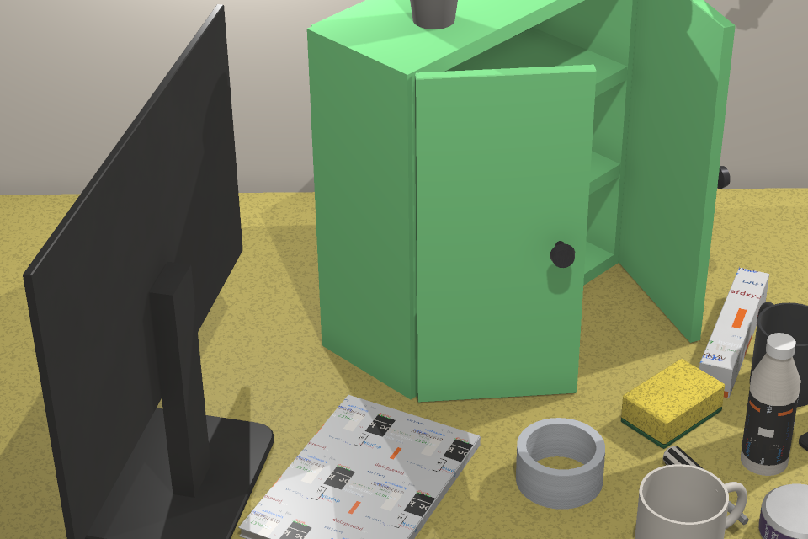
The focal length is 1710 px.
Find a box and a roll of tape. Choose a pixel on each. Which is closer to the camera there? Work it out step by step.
Box: pixel (735, 328), depth ≈ 204.2 cm
Roll of tape: pixel (560, 481), depth ≈ 182.9 cm
Depths: 182.9 < 204.2
Answer: roll of tape
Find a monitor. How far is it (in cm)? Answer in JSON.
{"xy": [146, 321], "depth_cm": 171.4}
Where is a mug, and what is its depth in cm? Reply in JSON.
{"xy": [686, 504], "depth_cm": 180.1}
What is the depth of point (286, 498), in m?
1.85
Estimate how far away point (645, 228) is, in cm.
213.2
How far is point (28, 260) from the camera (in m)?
2.25
